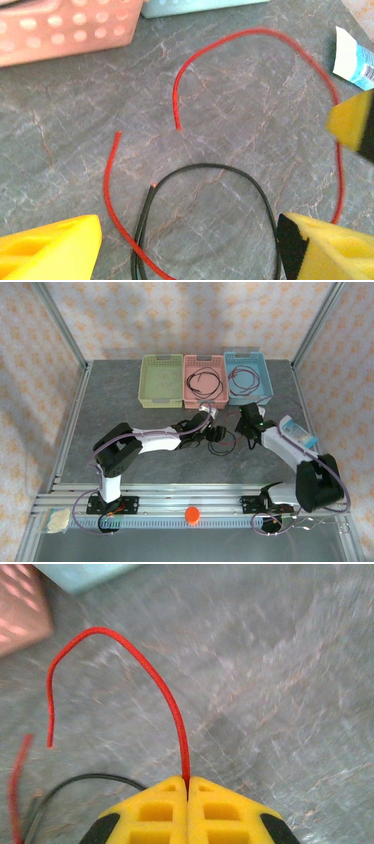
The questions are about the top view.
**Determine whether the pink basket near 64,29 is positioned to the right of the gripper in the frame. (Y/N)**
N

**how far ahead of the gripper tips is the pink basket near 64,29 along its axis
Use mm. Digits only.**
95

